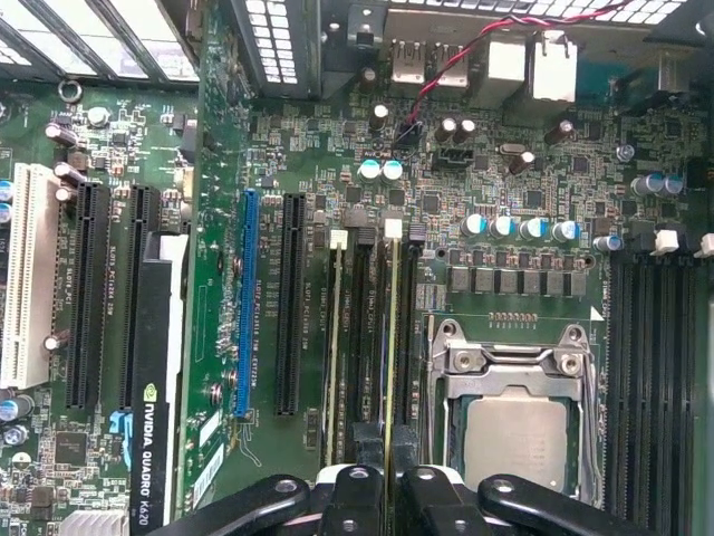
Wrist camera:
The depth of the square silver CPU socket seen at (512, 359) is 19 cm.
Of the spot at (557, 514) and the green motherboard seen at (268, 144), the camera is closer to the spot at (557, 514).
Measured from the camera, the spot at (134, 207) is 18 cm away.
The spot at (345, 114) appears at a camera distance of 19 cm.
The vector from the square silver CPU socket seen at (512, 359) to the green motherboard seen at (268, 144) has a length of 14 cm.
The picture puts the spot at (34, 325) at a depth of 17 cm.
distance from the spot at (48, 414) to the spot at (557, 514) is roughly 19 cm
